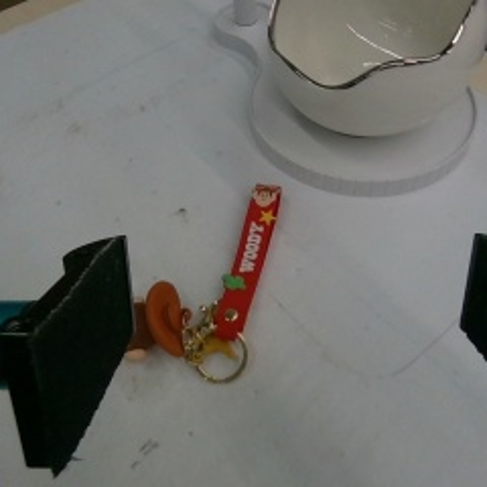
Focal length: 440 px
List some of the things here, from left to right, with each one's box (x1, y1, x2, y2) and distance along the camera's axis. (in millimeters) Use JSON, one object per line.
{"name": "red keychain", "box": [128, 185, 282, 384], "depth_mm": 221}
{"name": "white round stand", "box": [215, 4, 477, 197], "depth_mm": 295}

